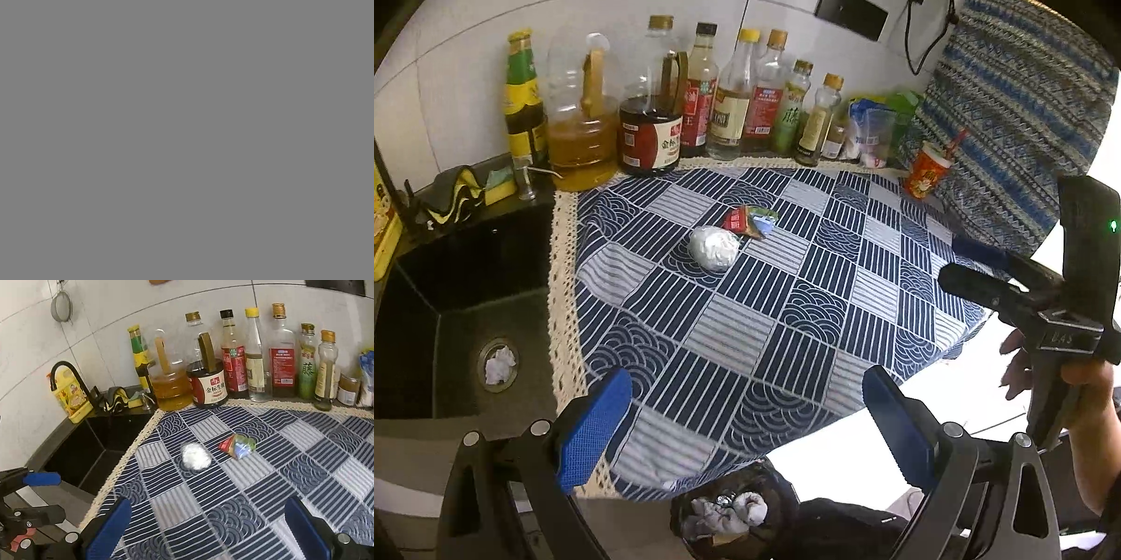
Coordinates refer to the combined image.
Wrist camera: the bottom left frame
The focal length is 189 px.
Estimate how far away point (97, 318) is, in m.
0.490
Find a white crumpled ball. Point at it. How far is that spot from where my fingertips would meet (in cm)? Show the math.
Where the fingertips would meet: at (207, 498), depth ~ 12.9 cm
White crumpled ball: at (196, 456), depth ~ 32.7 cm
Ahead = object depth - fingertip depth = 32.7 - 12.9 = 19.8 cm
Right of the fingertips ~ -1.8 cm
Down from the fingertips ~ -1.9 cm
Total distance = sqrt(ahead**2 + right**2 + down**2) = sqrt(19.8**2 + (-1.8)**2 + (-1.9)**2) = 20.0 cm
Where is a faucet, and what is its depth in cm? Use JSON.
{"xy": [80, 383], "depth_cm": 58.5}
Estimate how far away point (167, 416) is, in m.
0.519
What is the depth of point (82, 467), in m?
0.687
